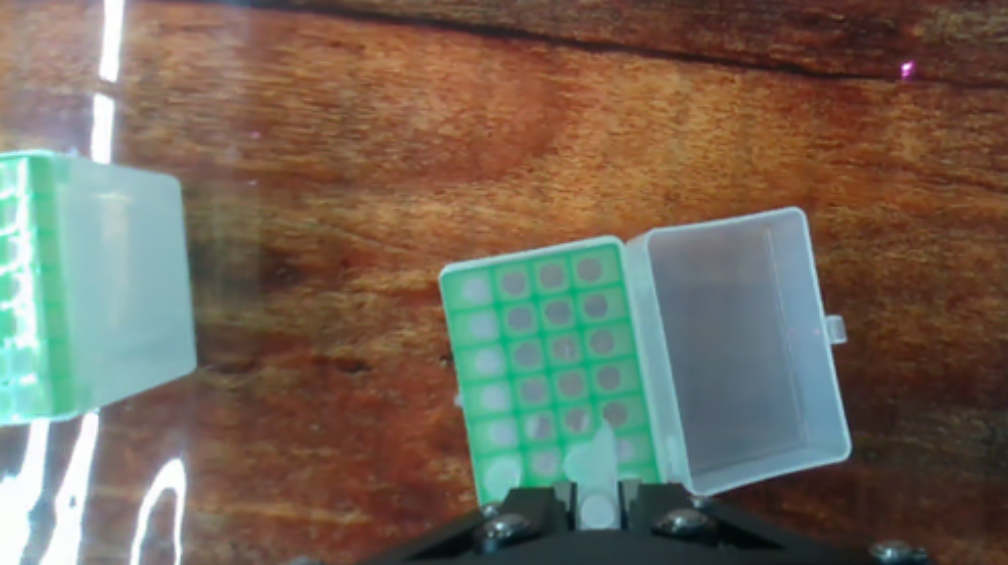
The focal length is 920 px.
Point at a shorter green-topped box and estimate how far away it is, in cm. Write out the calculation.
Pixel: (70, 312)
Edge pixels: (73, 158), (73, 414)
Size in the image = 414 - 158 = 256 px
Physical size ~ 12.2 cm
Depth = focal length * physical size / size in the image = 920 * 12.2 / 256 = 43.8 cm
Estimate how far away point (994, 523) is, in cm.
55.3
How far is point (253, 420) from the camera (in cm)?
56.1
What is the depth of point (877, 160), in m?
0.55
